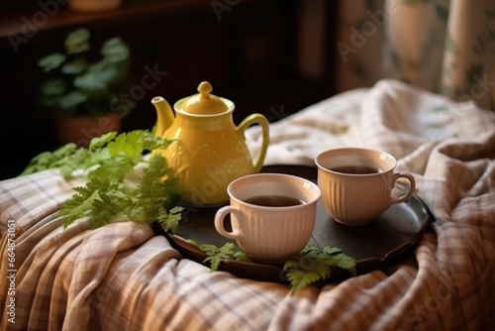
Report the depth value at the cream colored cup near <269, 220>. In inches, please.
41.8 inches

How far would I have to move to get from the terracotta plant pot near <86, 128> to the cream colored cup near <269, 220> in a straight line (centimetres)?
74.5 centimetres

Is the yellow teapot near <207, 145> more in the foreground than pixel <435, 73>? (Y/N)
Y

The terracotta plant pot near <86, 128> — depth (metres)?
1.735 metres

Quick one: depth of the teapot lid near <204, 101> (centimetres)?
121.0 centimetres

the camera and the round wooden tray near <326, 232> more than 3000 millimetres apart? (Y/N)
N

